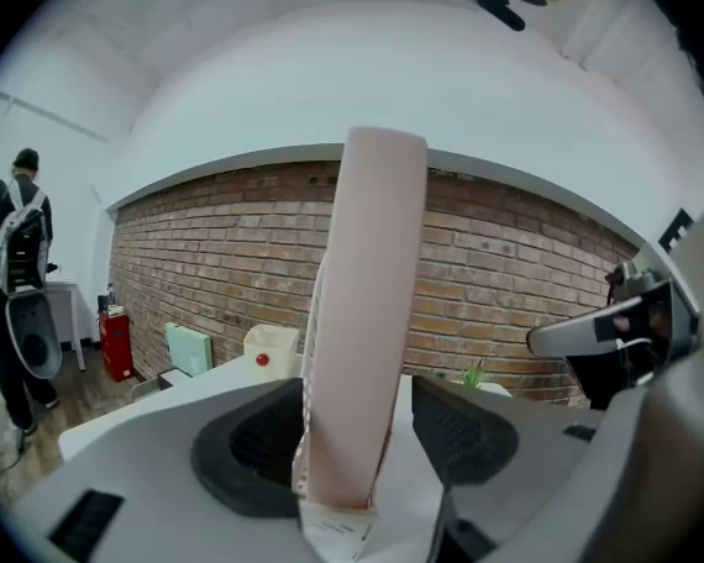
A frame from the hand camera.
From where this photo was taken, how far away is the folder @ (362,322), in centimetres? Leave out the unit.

6.9

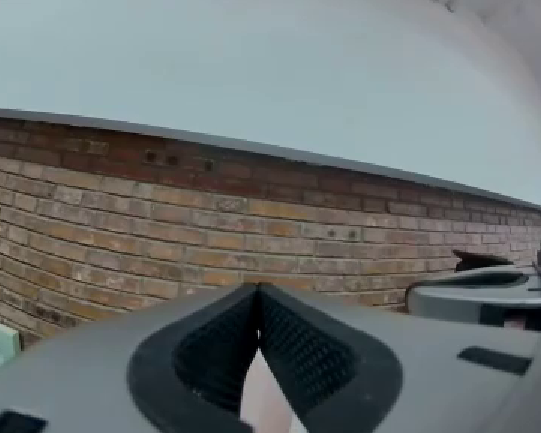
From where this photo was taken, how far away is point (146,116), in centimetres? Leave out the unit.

52.3

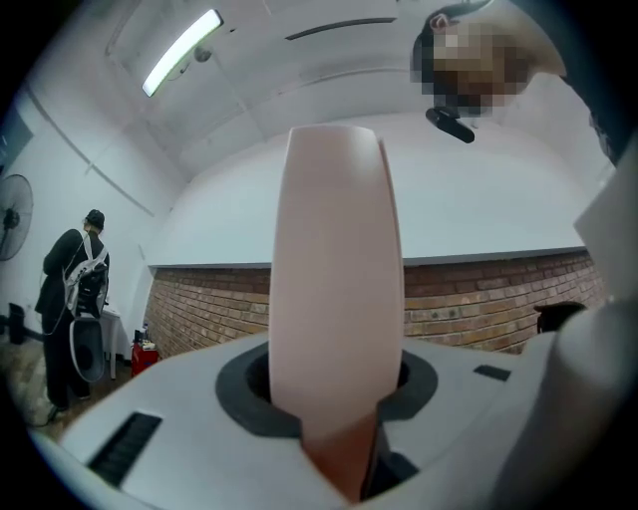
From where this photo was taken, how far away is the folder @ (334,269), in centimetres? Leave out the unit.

6.5

